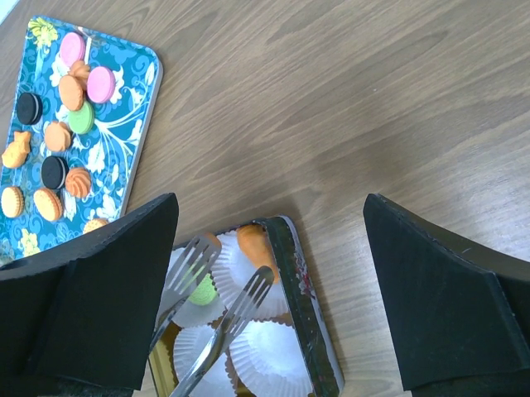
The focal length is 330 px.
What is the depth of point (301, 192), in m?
0.290
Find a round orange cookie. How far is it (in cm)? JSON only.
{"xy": [48, 204], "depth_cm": 42.4}
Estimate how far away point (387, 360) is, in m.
0.263
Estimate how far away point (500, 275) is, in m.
0.064
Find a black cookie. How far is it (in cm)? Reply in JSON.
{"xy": [28, 105], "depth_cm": 45.2}
